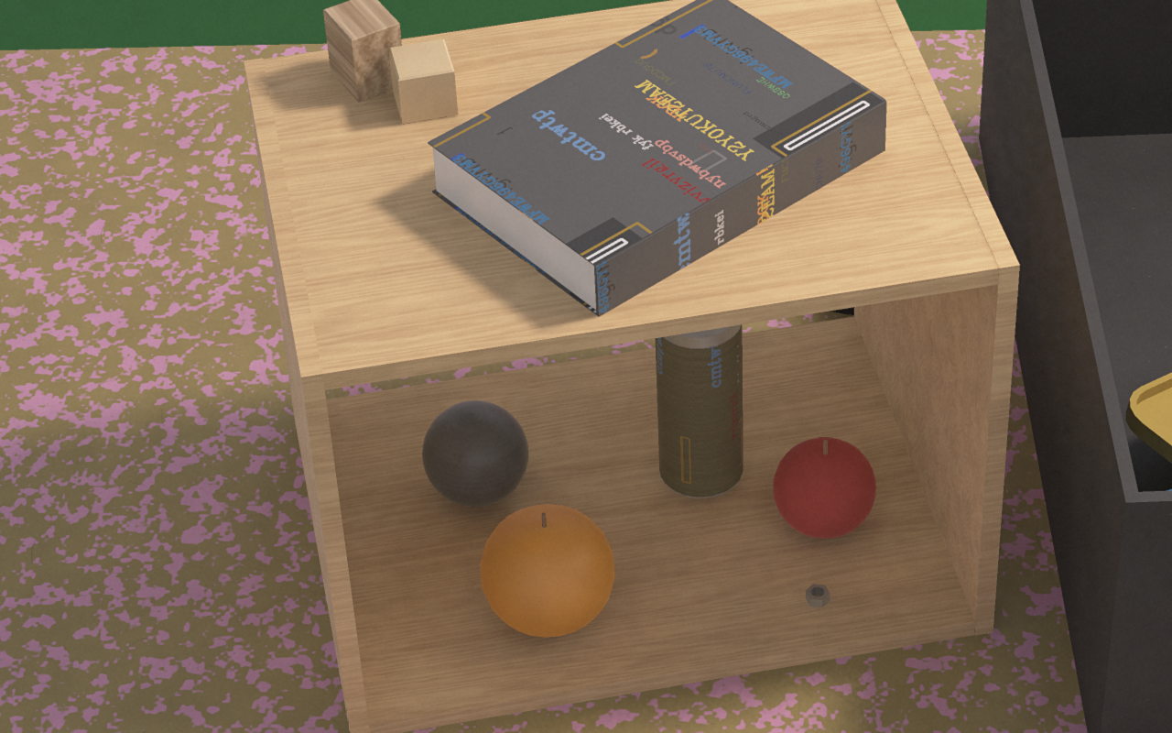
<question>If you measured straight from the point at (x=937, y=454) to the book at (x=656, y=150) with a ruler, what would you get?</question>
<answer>about 0.31 metres</answer>
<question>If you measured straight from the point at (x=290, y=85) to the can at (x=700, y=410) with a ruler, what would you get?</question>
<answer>about 0.32 metres</answer>
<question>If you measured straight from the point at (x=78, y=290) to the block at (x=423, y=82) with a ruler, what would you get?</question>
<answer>about 0.46 metres</answer>
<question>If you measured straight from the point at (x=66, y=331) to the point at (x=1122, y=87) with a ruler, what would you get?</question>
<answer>about 0.76 metres</answer>
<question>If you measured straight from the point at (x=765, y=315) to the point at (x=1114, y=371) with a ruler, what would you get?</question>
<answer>about 0.45 metres</answer>
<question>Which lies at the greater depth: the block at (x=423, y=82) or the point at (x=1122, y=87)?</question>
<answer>the point at (x=1122, y=87)</answer>
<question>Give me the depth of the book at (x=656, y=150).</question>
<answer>about 1.66 metres</answer>
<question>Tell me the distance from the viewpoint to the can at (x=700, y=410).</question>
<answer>about 1.85 metres</answer>
